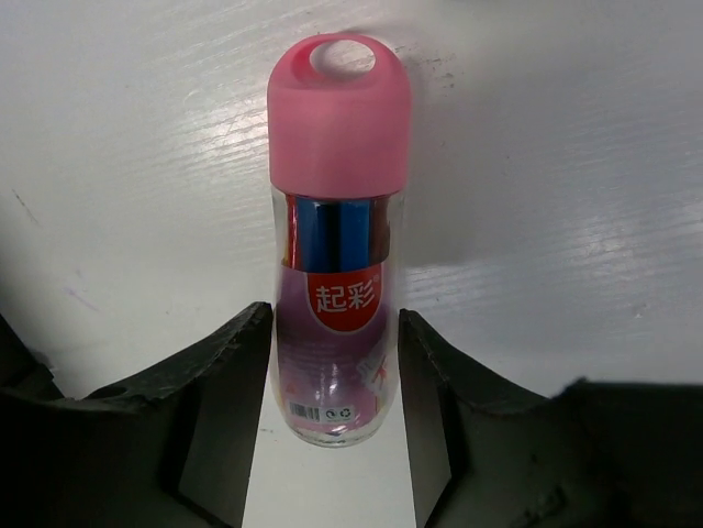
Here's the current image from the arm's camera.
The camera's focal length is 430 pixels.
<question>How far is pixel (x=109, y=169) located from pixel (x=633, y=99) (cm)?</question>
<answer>19.0 cm</answer>
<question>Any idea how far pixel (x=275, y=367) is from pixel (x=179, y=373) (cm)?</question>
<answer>7.2 cm</answer>
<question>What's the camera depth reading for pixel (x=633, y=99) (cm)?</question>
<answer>13.2 cm</answer>
